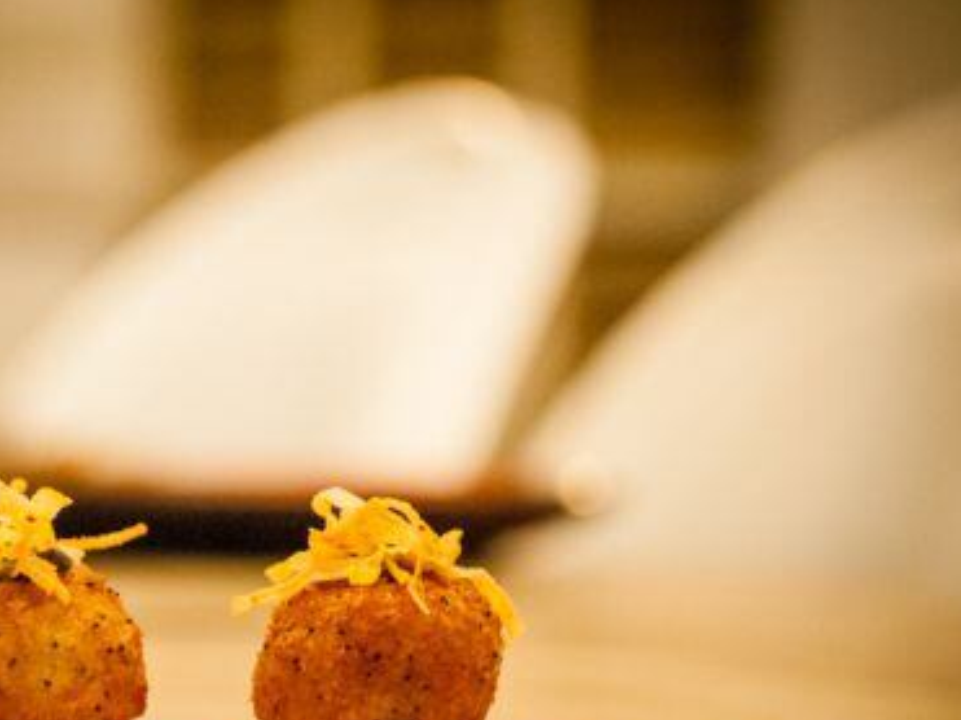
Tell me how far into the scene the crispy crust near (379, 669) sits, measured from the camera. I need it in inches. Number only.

26.2

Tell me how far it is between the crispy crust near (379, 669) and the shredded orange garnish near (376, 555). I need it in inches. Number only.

1.3

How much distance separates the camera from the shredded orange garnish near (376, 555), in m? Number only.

0.690

